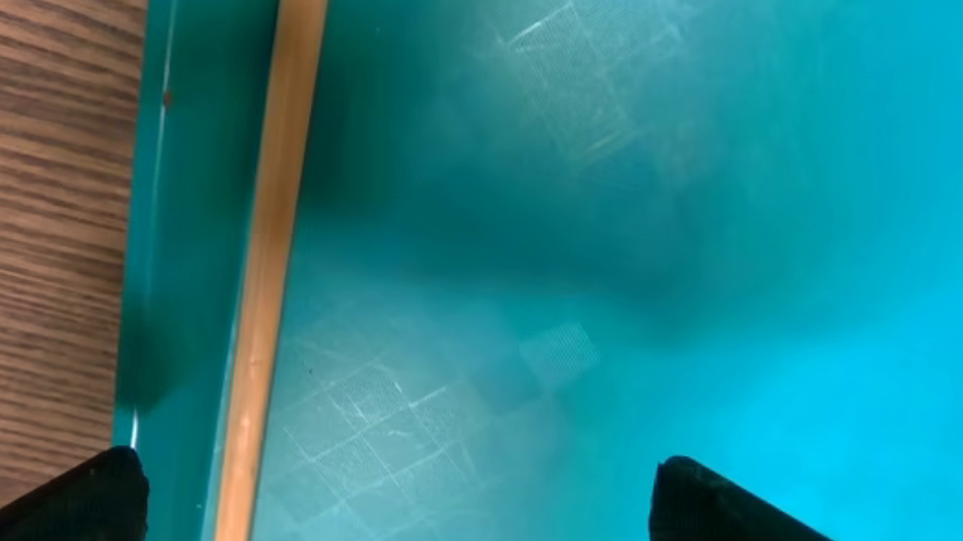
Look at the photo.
From the end effector fingertips to the thin wooden stick at (262, 269) it is 4.7 centimetres.
